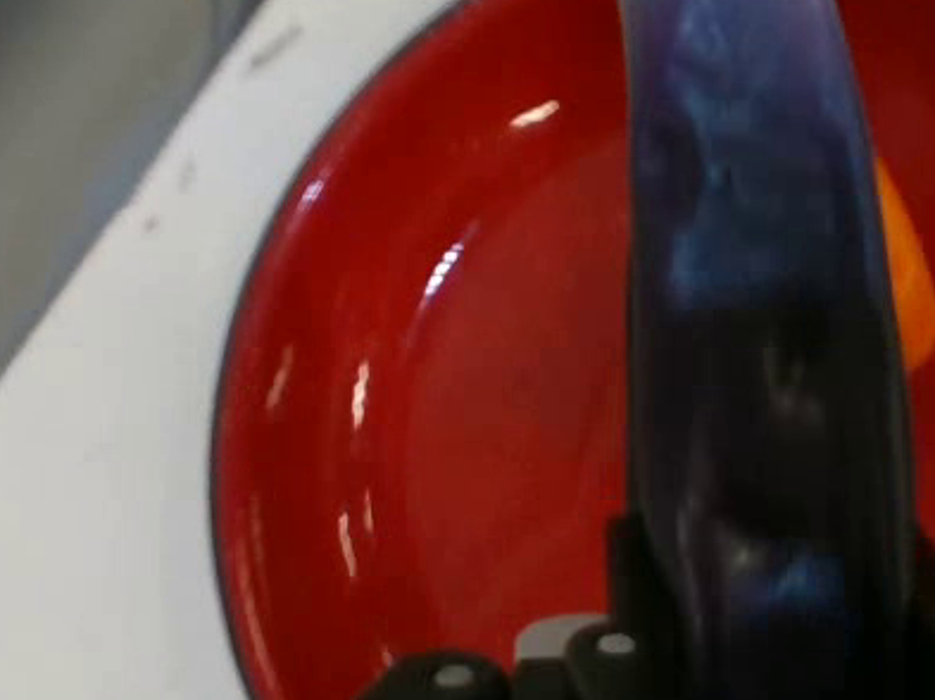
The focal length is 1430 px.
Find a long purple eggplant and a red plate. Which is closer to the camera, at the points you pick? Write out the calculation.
Long purple eggplant: at (769, 408), depth ≈ 15.6 cm
Red plate: at (419, 429), depth ≈ 35.6 cm
Compare the depths: 15.6 < 35.6
Closer to the camera: long purple eggplant
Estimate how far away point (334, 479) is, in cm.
35.3
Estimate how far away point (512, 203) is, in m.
0.360
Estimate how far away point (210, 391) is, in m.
0.377
